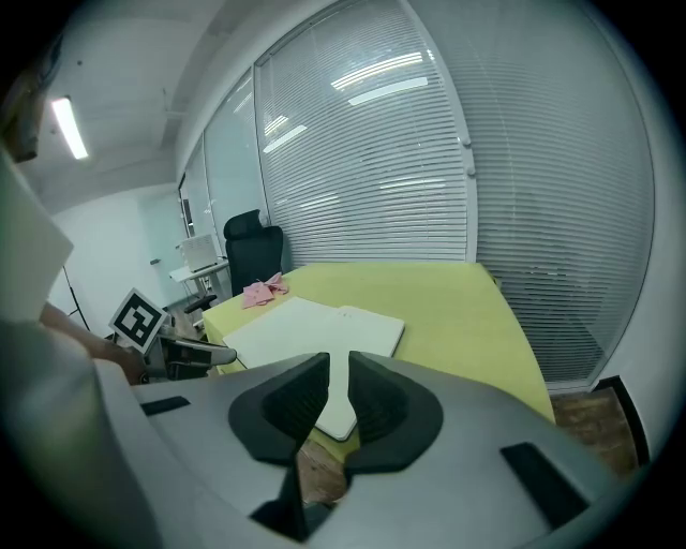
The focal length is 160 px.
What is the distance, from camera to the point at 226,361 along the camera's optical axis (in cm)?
20.0

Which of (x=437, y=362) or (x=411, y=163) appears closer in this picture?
(x=437, y=362)

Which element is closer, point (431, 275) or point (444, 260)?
point (431, 275)

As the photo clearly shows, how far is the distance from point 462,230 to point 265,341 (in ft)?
2.210

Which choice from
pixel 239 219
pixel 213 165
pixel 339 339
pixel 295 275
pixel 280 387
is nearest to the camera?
pixel 280 387

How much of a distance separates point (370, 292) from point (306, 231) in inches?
22.65

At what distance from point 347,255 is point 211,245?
110.9cm

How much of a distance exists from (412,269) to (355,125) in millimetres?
628

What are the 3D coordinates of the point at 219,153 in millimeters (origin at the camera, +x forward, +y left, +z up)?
(1060, 1139, 1071)

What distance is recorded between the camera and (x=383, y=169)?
56.0 cm

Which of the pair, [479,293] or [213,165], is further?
[213,165]

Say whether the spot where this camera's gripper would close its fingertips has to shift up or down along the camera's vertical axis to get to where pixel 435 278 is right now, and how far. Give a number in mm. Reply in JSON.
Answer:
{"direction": "up", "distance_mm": 32}

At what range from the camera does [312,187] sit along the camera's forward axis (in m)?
0.738

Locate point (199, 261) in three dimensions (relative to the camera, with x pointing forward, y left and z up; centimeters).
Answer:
(99.0, 109.6, 7.7)

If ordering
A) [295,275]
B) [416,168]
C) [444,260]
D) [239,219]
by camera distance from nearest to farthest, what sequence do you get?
[416,168] < [444,260] < [295,275] < [239,219]

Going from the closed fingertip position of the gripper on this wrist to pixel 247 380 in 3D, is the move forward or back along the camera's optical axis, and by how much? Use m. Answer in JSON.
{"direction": "back", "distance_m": 0.050}

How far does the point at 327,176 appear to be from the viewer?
26.84 inches

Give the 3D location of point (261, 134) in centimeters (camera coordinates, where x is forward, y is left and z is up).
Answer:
(77.8, 52.8, 86.9)

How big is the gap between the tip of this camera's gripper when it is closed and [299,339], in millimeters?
187

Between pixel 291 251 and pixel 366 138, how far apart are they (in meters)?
0.719

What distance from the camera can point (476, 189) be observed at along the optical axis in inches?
16.80

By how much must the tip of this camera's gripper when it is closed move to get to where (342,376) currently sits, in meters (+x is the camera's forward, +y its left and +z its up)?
(0.070, -0.005, -0.076)

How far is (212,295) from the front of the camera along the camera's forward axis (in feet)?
2.897

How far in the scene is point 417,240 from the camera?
590 mm

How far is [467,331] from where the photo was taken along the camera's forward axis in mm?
219

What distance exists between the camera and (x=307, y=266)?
2.628 feet

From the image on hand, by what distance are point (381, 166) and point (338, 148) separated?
0.220 meters
